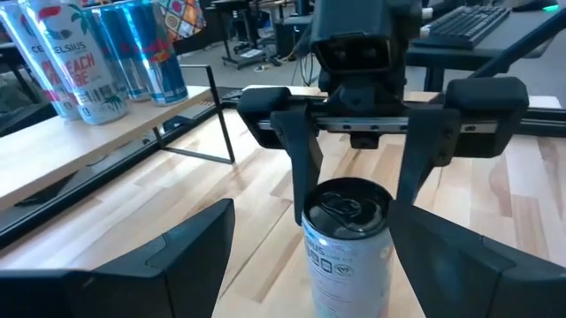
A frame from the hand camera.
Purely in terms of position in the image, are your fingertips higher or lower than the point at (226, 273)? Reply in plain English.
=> In the image, the fingertips appear higher than the point at (226, 273).
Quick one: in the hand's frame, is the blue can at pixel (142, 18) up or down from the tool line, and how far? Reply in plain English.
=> The TCP, moving up or down in gripper coordinates to center on the blue can at pixel (142, 18), needs to go 10.2 centimeters up.
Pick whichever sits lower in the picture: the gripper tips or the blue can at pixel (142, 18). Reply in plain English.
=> In the picture, the gripper tips appear lower than the blue can at pixel (142, 18).
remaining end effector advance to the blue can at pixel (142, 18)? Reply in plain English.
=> Along where the gripper points, the separation between its tips and the blue can at pixel (142, 18) is 29.1 centimeters.
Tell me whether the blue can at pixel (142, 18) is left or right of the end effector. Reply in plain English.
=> To bring the tool in line with the blue can at pixel (142, 18), nudge it left.
